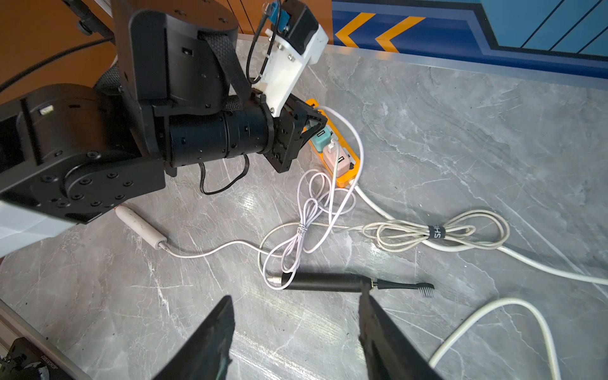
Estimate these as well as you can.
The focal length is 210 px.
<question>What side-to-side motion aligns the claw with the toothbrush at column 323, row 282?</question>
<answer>3.8 cm to the right</answer>
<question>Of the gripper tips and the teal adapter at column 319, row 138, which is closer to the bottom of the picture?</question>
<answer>the gripper tips</answer>
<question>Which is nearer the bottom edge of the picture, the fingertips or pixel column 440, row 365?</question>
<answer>pixel column 440, row 365</answer>
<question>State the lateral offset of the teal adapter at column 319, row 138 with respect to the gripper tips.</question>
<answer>3.0 cm to the right</answer>
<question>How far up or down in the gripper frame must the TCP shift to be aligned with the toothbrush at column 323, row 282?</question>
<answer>18.1 cm down</answer>
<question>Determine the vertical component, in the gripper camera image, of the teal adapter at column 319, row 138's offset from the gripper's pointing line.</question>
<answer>0.3 cm up</answer>
